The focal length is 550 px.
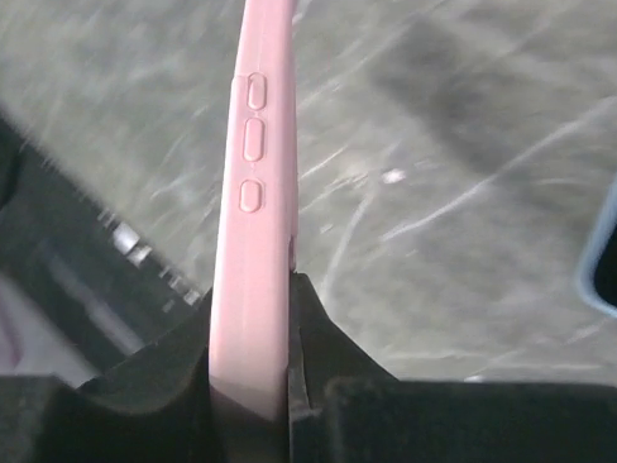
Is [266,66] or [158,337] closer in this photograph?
[266,66]

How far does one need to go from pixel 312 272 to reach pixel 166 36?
159 mm

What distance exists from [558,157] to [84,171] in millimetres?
291

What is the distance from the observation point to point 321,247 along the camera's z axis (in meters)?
0.291

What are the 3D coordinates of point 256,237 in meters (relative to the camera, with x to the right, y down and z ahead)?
(-0.009, 0.001, 0.093)

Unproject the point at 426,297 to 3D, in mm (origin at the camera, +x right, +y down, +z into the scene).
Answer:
(57, 32, 269)

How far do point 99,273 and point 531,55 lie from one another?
0.300 m

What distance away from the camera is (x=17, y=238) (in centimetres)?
41.3

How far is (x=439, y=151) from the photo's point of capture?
0.822ft

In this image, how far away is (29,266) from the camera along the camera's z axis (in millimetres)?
413

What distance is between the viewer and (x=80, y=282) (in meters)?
0.388

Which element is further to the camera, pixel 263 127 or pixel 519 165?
pixel 519 165

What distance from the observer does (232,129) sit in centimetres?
10.6

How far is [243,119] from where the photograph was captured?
108mm

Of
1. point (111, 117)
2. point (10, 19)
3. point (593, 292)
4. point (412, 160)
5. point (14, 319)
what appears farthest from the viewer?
point (14, 319)

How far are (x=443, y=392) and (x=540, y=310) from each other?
23.2 centimetres

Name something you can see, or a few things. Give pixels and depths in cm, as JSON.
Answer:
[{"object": "case", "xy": [257, 163], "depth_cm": 10.2}]

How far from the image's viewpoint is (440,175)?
25.3 cm
